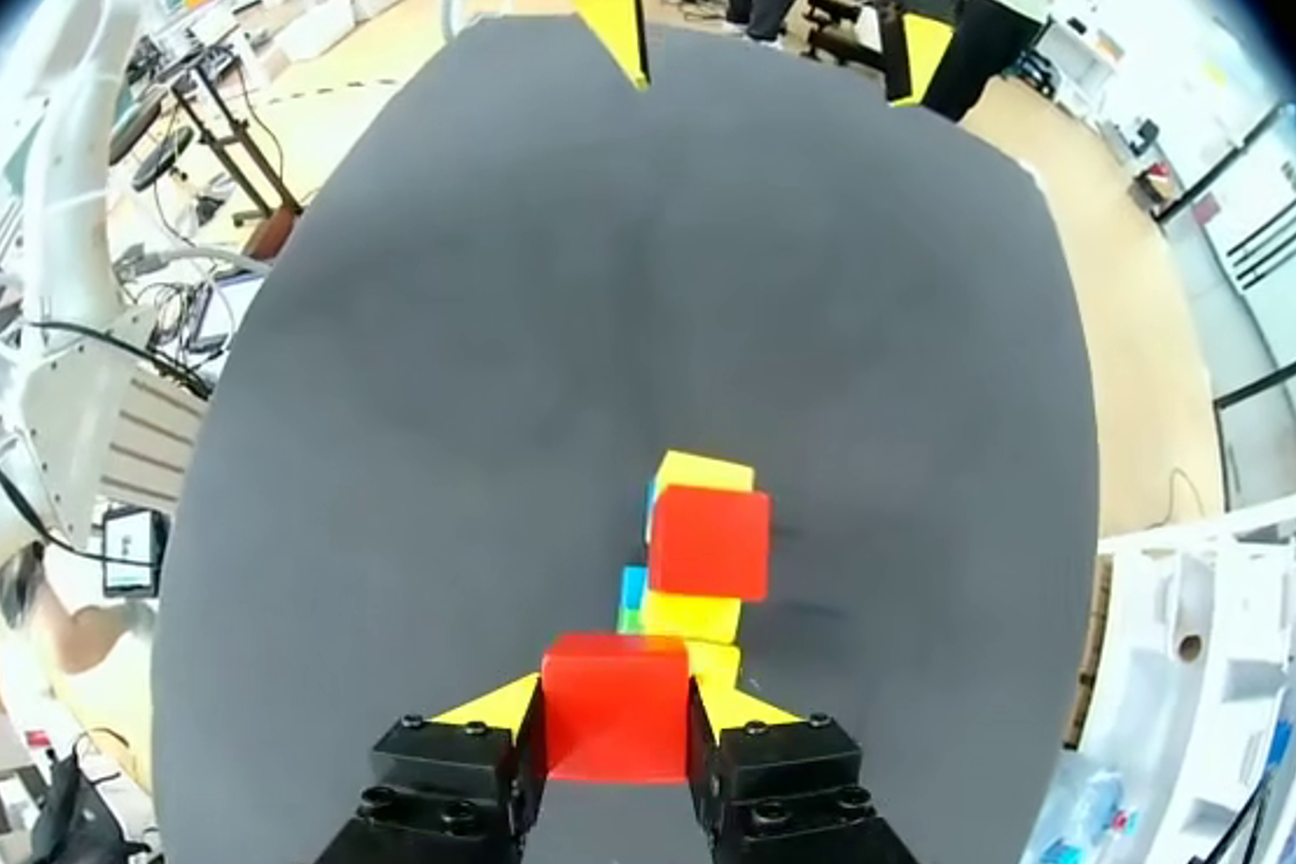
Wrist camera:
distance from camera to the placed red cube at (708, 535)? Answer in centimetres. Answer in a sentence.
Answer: In camera coordinates, the placed red cube at (708, 535) has a depth of 13.0 centimetres.
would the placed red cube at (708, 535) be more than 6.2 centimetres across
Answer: No.
